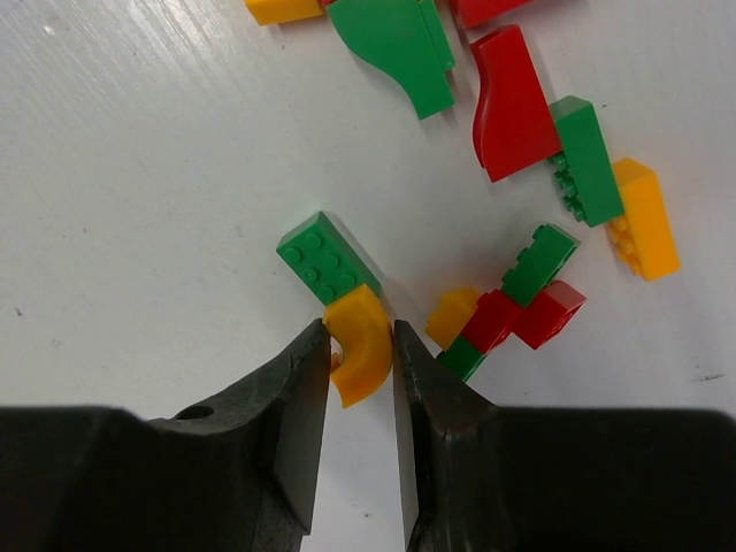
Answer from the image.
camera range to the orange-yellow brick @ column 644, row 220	0.121 m
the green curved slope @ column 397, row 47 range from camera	0.102 m
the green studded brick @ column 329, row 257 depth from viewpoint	0.132 m
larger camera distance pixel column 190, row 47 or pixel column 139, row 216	pixel column 139, row 216
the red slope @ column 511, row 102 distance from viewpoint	0.108 m
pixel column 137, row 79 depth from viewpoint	0.122 m
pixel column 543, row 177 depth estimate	0.131 m
